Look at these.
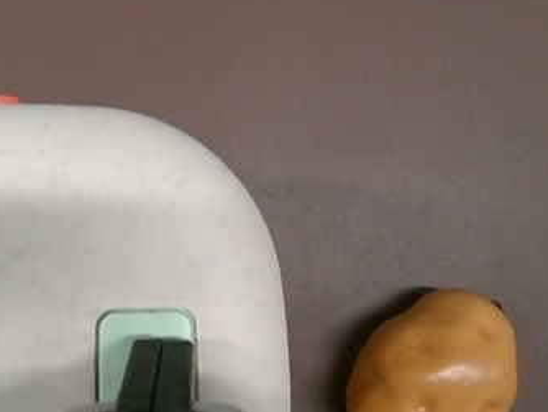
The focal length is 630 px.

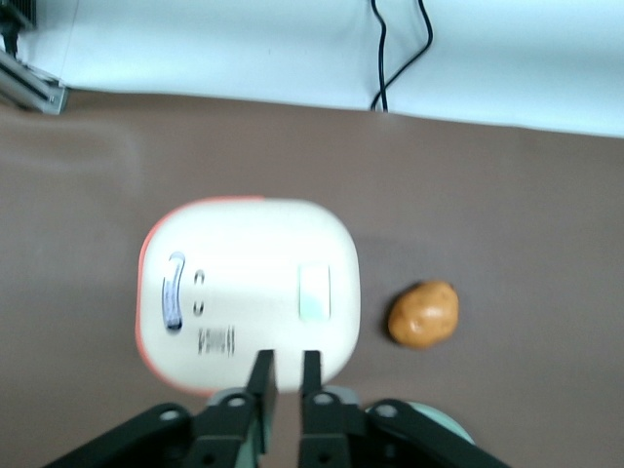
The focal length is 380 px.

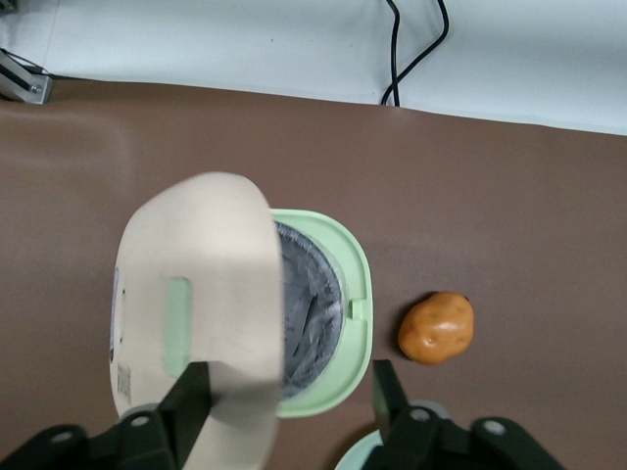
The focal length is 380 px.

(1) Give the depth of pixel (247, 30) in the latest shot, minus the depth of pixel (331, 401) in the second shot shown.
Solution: 16.0 inches
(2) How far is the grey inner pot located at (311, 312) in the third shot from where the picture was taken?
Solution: 11.0 inches
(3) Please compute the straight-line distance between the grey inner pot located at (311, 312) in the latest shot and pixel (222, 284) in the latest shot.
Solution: 5.5 inches
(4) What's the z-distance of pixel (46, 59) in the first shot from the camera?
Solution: 13.7 inches
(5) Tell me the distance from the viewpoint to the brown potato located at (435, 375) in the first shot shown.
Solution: 12.3 inches
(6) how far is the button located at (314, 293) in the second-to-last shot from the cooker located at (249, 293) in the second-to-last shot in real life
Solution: 2.1 inches
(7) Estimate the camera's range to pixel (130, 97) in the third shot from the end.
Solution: 13.9 inches
